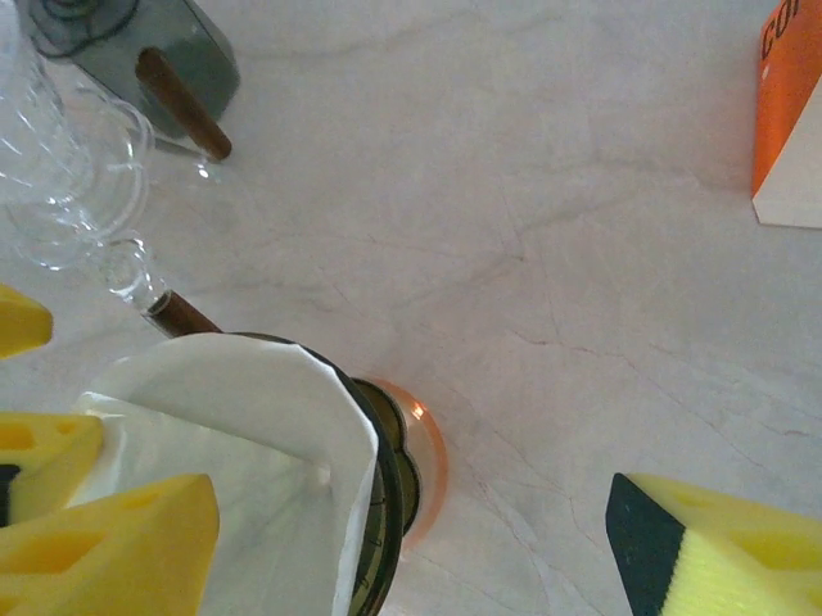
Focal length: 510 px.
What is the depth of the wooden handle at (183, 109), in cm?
31.1
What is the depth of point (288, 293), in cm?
34.0
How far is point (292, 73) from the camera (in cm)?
37.6
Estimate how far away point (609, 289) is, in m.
0.30
